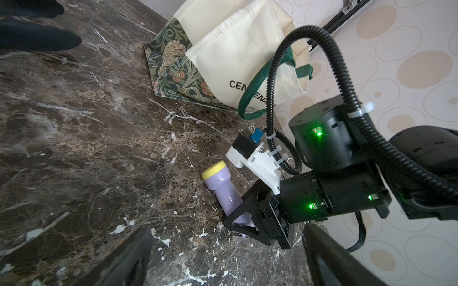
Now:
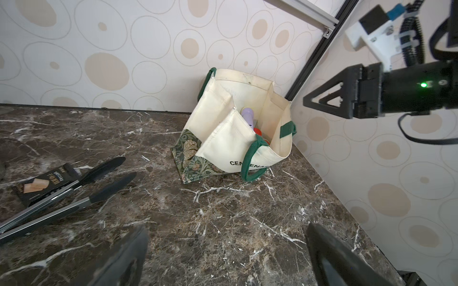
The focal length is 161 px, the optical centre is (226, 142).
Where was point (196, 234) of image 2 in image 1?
[163, 158]
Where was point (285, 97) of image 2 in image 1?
hidden
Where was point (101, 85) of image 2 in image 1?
out of view
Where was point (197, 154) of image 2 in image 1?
[187, 54]
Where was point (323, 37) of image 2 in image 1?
[341, 12]
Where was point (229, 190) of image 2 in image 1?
[210, 127]
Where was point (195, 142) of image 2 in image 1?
[184, 47]
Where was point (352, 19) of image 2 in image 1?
[375, 3]
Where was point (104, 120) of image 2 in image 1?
out of view
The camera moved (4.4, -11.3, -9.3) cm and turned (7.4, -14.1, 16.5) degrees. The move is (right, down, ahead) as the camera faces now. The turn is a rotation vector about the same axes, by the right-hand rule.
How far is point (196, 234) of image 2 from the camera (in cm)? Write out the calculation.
Same point in image 1: (163, 158)
Lens distortion: small, but non-square pixels can throw off triangulation
Depth ≈ 35.2 cm
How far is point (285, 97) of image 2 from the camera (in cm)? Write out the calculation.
Same point in image 1: hidden, so can't triangulate
Depth ≈ 83.8 cm
